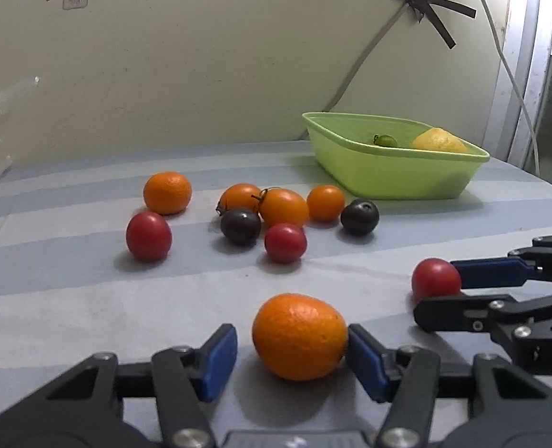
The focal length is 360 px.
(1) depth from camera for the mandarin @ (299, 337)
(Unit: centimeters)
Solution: 12.6 cm
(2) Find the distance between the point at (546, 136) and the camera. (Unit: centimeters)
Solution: 56.8 cm
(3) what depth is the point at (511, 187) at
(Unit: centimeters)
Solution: 40.8 cm
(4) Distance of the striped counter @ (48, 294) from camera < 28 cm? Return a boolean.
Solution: true
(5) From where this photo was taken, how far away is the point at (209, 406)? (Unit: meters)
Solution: 0.134 m
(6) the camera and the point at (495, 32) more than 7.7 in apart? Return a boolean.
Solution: true
